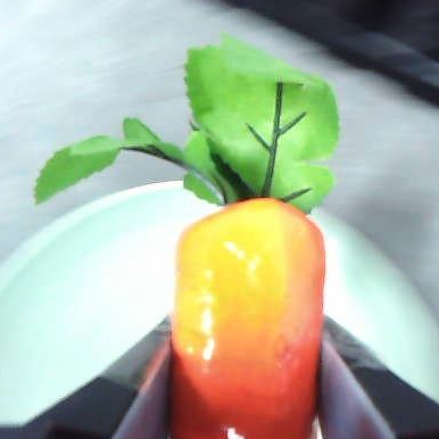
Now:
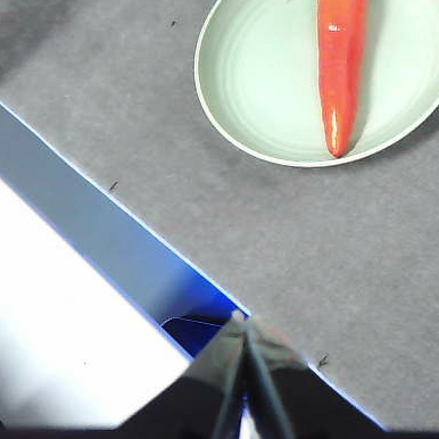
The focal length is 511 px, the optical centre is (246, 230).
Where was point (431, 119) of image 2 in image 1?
out of view
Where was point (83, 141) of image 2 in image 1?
out of view
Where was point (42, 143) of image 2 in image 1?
out of view
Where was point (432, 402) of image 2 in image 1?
out of view
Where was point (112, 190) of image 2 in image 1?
out of view
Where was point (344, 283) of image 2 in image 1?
out of view
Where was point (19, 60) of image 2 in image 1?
out of view
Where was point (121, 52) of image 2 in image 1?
out of view
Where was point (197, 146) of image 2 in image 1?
out of view
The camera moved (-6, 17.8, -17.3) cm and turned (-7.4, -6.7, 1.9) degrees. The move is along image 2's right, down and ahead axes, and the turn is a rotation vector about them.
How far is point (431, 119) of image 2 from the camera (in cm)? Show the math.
Same point in image 1: out of view, so can't triangulate
Estimated depth ≈ 36.7 cm
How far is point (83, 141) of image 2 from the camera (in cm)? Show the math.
Same point in image 1: out of view, so can't triangulate
Estimated depth ≈ 44.1 cm
